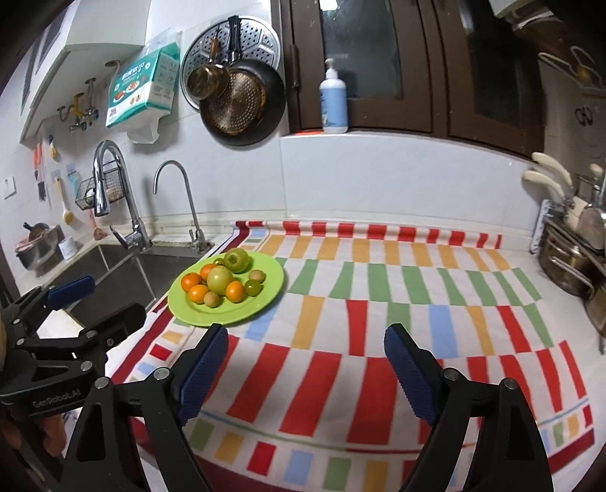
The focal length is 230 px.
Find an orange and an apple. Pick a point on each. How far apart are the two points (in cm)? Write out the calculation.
Orange: at (234, 293), depth ≈ 36.2 cm
Apple: at (219, 277), depth ≈ 37.3 cm
Offset across the image ≈ 3.8 cm
Depth offset = 37.3 - 36.2 = 1.1 cm
Distance = √(offset across the image² + depth offset²) = √(3.8² + 1.1²) = 4.0 cm
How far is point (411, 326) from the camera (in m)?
0.307
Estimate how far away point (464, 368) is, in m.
0.229
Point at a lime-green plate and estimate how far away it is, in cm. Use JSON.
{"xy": [199, 315], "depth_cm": 33.8}
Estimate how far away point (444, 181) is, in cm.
45.5
